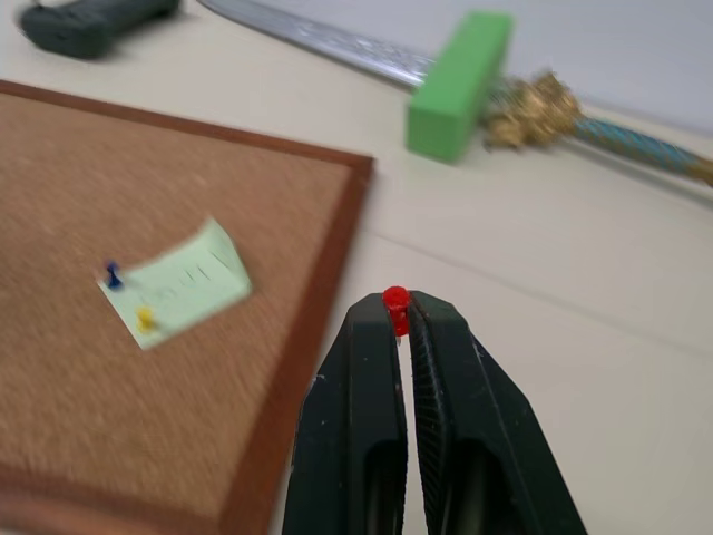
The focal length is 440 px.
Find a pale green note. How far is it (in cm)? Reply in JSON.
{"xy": [196, 279], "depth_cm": 23.6}
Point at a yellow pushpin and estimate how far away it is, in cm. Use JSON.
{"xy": [147, 323], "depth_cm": 21.1}
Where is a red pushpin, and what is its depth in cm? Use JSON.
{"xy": [397, 298], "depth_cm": 9.9}
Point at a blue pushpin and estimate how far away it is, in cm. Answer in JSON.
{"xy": [115, 283], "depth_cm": 22.4}
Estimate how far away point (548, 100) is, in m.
0.36
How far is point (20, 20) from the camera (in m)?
0.43
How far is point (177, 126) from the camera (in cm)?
34.8
